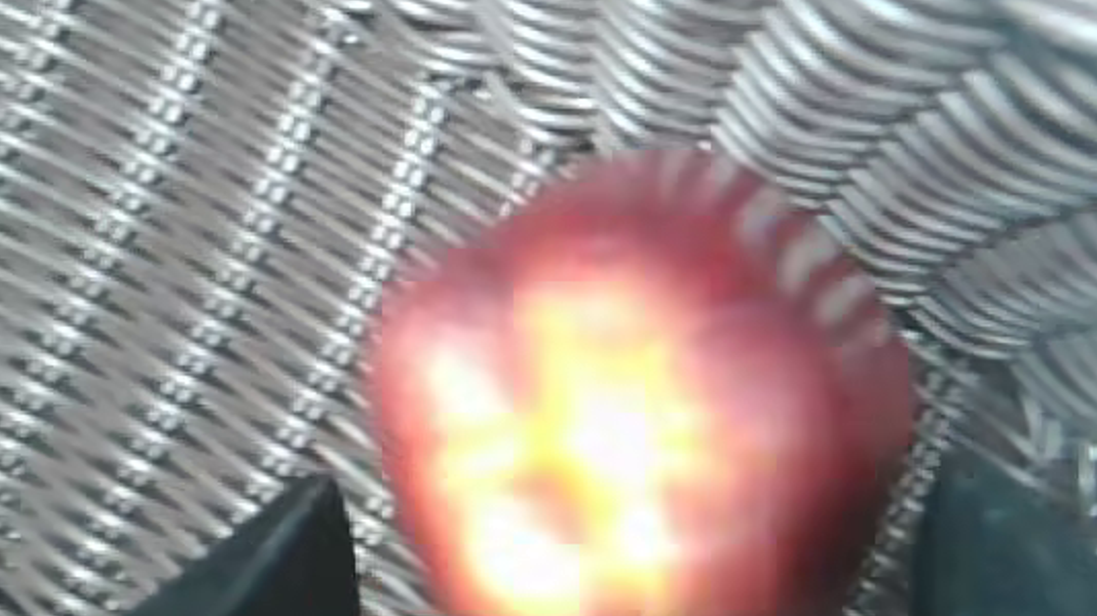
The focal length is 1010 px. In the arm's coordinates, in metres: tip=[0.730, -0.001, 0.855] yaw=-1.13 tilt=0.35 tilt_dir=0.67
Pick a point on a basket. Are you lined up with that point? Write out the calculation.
Basket: pixel (214, 194)
Going straight down, the gripper lands at: (639, 553)
Gap right in the picture ≈ -0.083 m
Gap up in the picture ≈ 0.047 m
Picture right, in the arm's axes = (cos(yaw), sin(yaw)) = (cos(-1.13), sin(-1.13)) = (0.427, -0.904)
Picture up, in the arm's axes = (-sin(yaw), cos(yaw)) = (0.904, 0.427)
Move = gap right × picture right + gap up × picture up = -0.083 × (0.427, -0.904) + 0.047 × (0.904, 0.427) = (0.007, 0.095) m
Target = tip + move = (0.730, -0.001) + (0.007, 0.095) = (0.737, 0.094) m
Length of the move = √(0.007² + 0.095²) = 0.095 m
Lined up (within 0.02 m)? 0.095 ≥ 0.02, so no
